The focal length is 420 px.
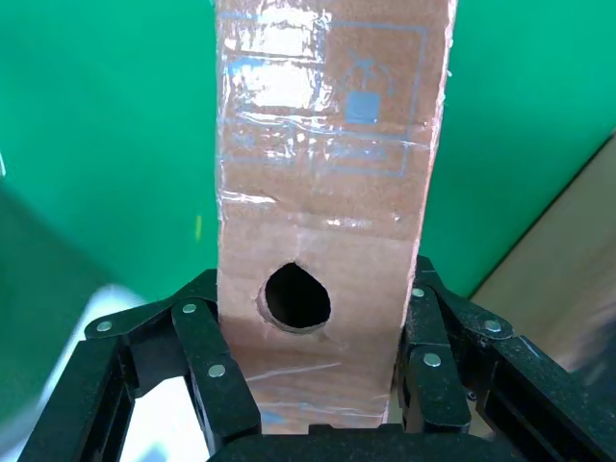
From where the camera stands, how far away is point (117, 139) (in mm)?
474

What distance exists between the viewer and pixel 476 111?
1.189ft

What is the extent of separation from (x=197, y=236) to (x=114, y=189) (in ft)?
0.391

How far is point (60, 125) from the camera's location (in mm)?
492

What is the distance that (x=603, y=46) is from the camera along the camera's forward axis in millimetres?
328

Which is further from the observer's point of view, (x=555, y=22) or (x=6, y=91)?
(x=6, y=91)

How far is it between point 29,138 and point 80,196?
0.097 meters

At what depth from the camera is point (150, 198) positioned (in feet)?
1.566

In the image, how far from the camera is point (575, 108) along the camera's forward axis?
0.342 m

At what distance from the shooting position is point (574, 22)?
0.332 meters

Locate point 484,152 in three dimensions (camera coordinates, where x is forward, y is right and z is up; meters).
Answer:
(0.368, 0.154, 0.069)

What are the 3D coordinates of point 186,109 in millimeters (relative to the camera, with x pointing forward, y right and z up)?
(443, -129, 129)

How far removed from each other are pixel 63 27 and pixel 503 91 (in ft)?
1.523

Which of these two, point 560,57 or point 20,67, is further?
point 20,67

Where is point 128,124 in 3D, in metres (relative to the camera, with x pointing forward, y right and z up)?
(0.466, -0.200, 0.118)

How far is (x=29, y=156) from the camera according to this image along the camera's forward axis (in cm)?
51.4

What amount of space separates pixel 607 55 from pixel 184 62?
37.9 centimetres

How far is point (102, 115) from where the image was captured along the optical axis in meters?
0.473

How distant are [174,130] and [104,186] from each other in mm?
118

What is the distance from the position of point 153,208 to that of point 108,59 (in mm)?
169
